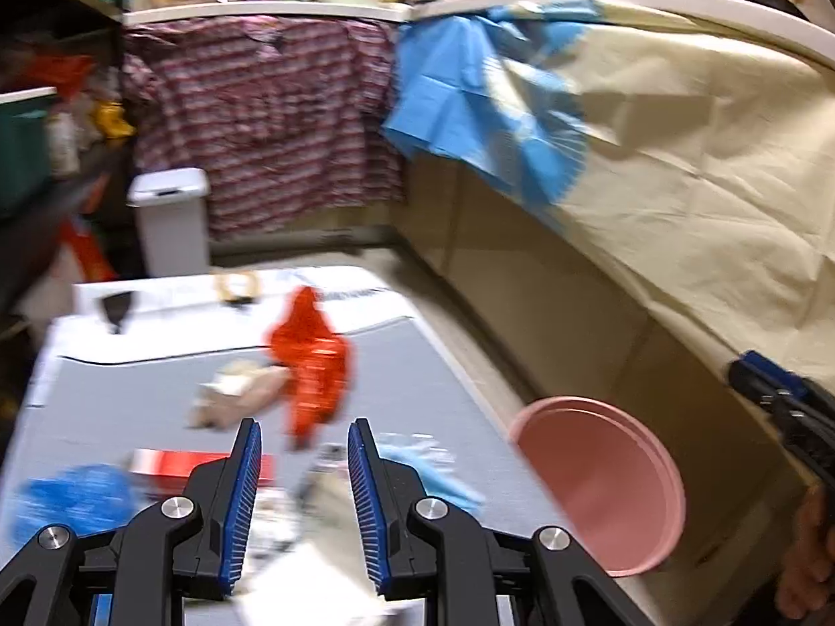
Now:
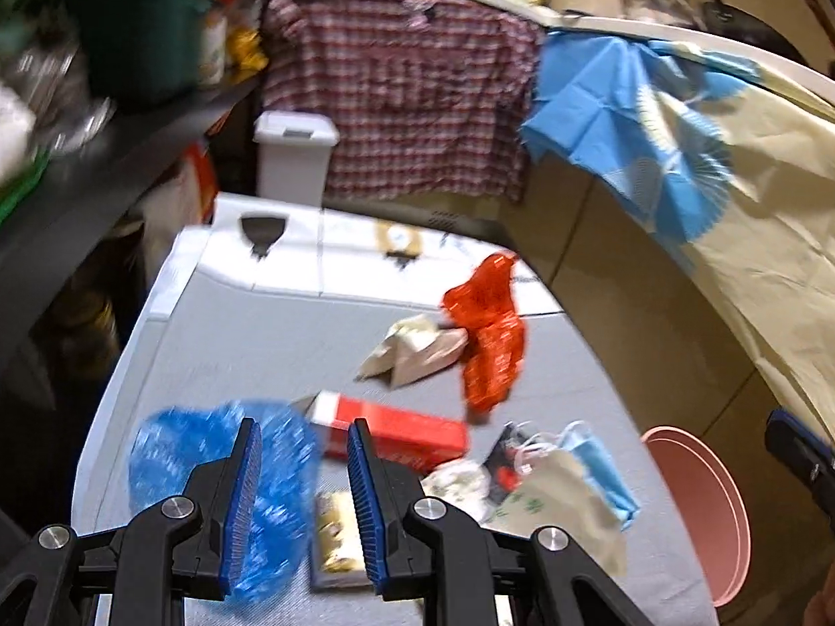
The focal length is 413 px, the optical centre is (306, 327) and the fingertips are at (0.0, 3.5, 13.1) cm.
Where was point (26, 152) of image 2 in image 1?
out of view
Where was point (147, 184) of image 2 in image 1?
[11, 291]
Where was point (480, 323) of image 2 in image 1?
[293, 354]
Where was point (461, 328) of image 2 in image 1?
[281, 363]
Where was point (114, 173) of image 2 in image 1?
out of view
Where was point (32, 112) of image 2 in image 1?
out of view
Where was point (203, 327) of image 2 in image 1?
[68, 406]
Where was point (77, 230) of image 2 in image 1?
out of view
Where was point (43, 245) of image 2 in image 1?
out of view
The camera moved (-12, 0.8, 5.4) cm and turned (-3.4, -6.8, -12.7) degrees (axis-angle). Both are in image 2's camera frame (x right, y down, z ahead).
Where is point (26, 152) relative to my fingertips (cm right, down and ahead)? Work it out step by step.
Same point in image 1: out of view, so can't triangulate
Estimated depth ~ 18.3 cm
Right of the camera ~ -16.2 cm
Down from the camera ~ -10.2 cm
Offset = (right, down, depth) - fingertips = (-16.2, -10.2, 18.3) - (0.0, 3.5, 13.1) = (-16.2, -13.7, 5.2) cm
Between the fingers? no
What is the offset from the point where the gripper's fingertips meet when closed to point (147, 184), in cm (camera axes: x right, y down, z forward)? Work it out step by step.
Same point in image 1: (11, 291)
Lens distortion: too large to triangulate
Estimated depth ~ 30.9 cm
Right of the camera ~ -13.1 cm
Down from the camera ~ -11.8 cm
Offset = (right, down, depth) - fingertips = (-13.1, -11.8, 30.9) - (0.0, 3.5, 13.1) = (-13.1, -15.3, 17.8) cm
Between the fingers? no
